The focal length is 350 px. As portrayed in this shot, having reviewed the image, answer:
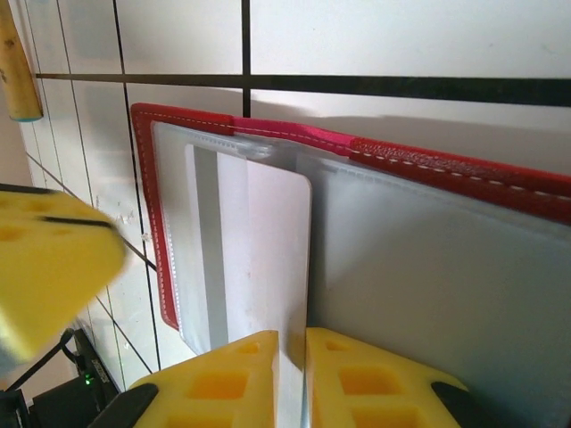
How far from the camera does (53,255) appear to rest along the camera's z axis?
3.85 inches

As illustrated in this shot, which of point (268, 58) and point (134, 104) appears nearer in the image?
point (268, 58)

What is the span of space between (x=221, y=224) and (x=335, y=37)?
60mm

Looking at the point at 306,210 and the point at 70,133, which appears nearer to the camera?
the point at 306,210

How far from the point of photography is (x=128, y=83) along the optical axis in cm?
16.8

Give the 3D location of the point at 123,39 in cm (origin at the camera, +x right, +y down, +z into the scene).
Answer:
(-7.5, -8.2, 16.2)

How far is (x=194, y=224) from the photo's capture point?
122 millimetres

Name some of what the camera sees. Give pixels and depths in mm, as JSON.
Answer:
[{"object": "red card holder", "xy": [446, 169], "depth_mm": 61}, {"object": "pale credit card", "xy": [263, 232], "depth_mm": 91}]

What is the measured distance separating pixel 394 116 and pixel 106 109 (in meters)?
0.183

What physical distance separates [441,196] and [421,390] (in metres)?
0.034

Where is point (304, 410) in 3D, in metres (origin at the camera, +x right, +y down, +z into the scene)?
(0.005, 0.052, 0.094)

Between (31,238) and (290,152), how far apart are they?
0.077 m

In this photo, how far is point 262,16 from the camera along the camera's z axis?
0.304 feet

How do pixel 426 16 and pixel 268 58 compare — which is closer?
pixel 426 16

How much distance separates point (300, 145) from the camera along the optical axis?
0.277 feet

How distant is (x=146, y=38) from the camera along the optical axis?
14.4 centimetres

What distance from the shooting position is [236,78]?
10.7 centimetres

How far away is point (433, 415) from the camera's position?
0.054 meters
